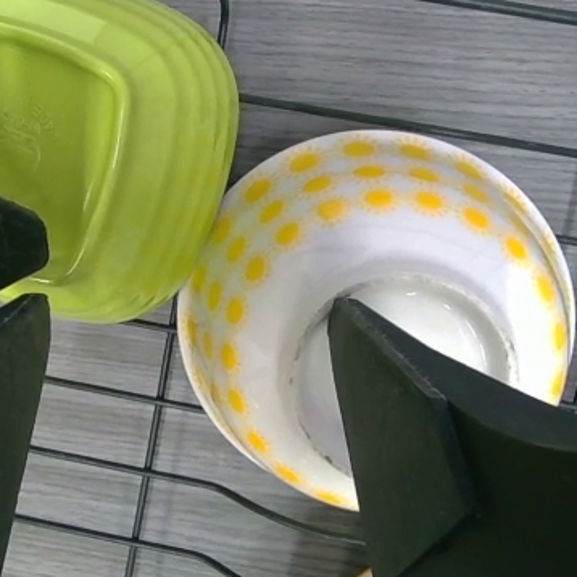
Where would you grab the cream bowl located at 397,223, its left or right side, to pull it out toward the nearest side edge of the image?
Right.
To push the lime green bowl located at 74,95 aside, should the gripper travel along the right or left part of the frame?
Left.
